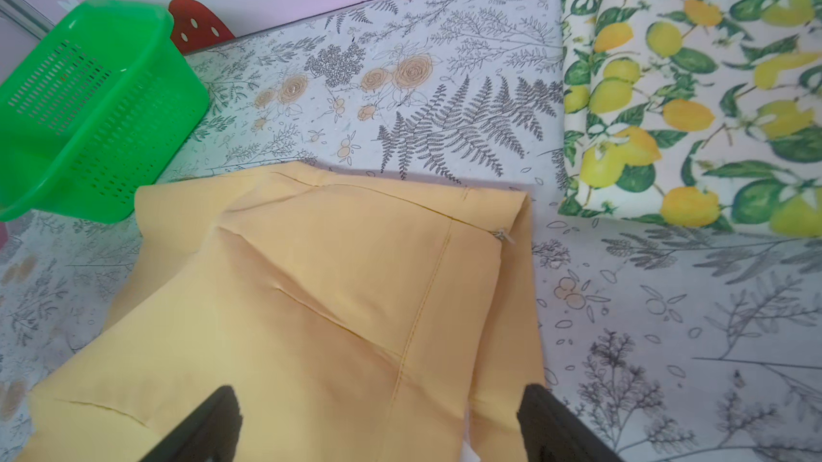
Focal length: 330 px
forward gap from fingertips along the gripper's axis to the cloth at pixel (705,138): 4.4 inches
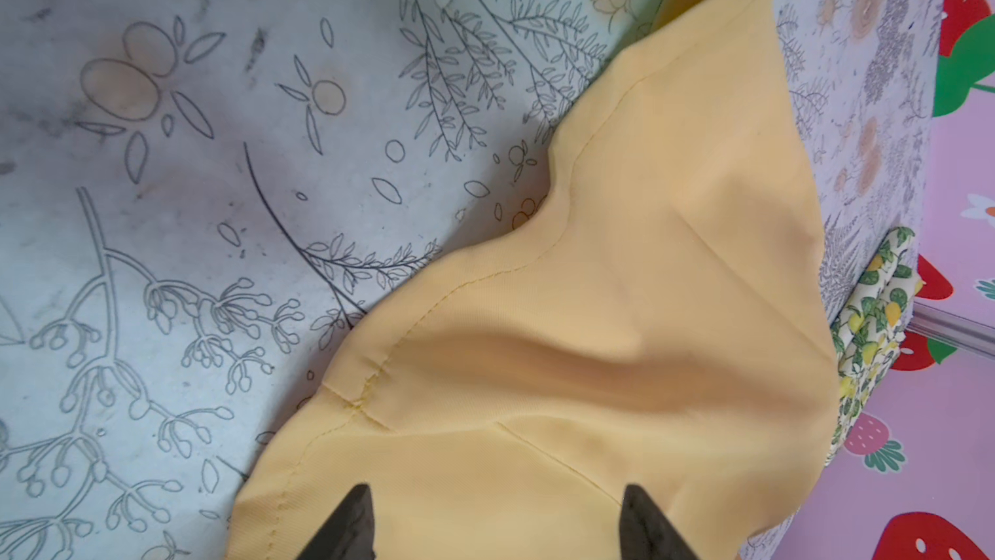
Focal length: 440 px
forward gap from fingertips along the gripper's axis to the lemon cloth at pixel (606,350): 3.5 inches
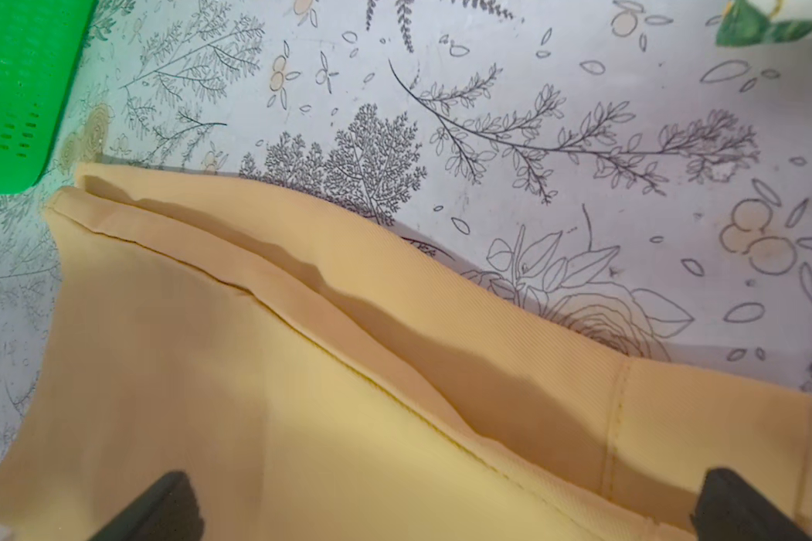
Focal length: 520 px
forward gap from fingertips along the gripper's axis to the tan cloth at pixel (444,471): 1.7 inches
